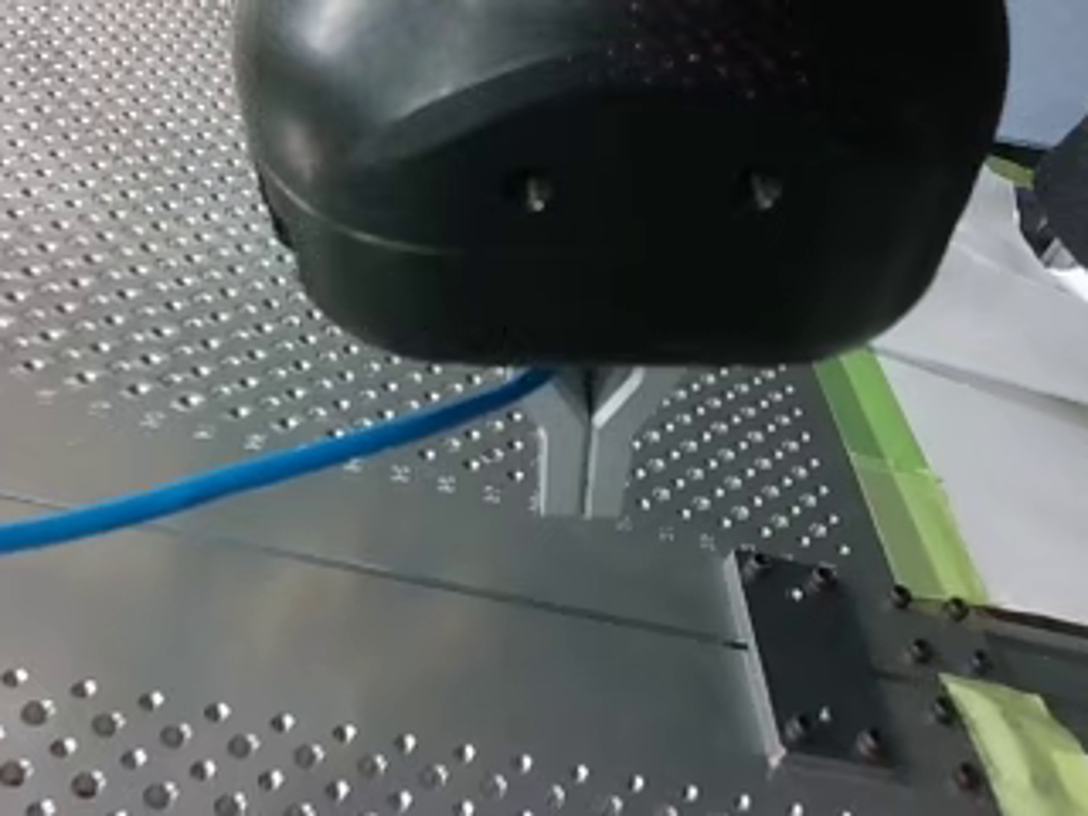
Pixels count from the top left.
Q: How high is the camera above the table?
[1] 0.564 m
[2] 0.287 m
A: 2
